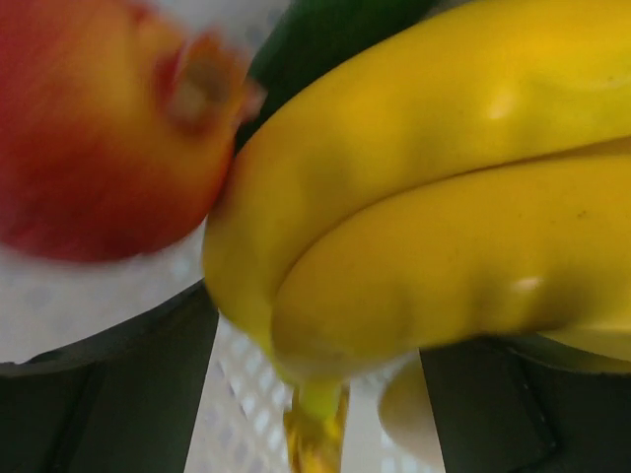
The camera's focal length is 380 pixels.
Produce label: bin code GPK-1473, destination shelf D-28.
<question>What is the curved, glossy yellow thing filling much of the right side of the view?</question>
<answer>It is a bunch of bananas.</answer>
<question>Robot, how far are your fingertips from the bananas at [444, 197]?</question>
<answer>0.077 meters.</answer>
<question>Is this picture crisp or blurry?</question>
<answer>It's rather blurry.</answer>
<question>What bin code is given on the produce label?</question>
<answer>GPK-1473</answer>
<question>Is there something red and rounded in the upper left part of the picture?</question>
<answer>Yes, there is.</answer>
